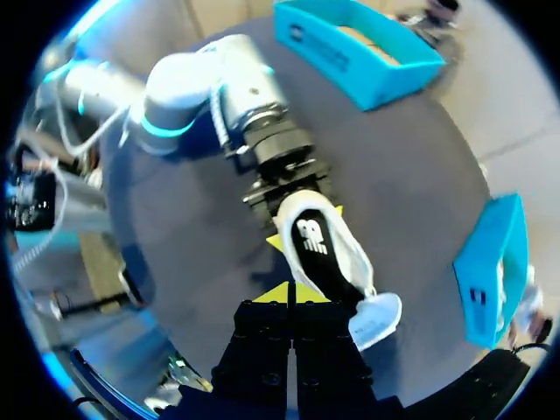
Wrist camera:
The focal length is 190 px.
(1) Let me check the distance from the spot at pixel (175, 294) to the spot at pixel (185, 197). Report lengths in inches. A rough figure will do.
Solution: 8
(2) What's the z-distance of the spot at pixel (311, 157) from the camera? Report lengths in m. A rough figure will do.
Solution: 0.32
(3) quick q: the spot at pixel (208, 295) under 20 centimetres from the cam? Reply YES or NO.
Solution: NO
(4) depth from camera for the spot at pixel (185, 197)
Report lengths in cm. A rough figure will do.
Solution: 31
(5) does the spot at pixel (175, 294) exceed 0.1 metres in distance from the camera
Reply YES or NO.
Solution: YES
